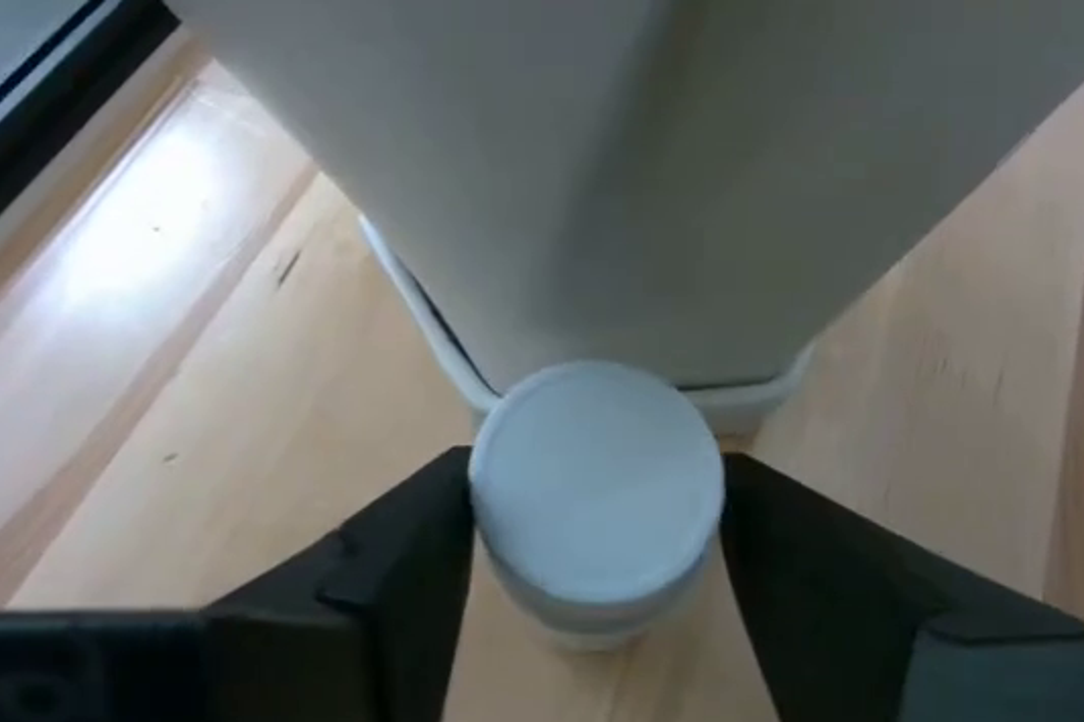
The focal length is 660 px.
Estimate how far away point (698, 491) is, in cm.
9.1
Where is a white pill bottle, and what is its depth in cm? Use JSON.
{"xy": [598, 505], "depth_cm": 9.0}
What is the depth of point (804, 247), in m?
0.10
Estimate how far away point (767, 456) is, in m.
0.16
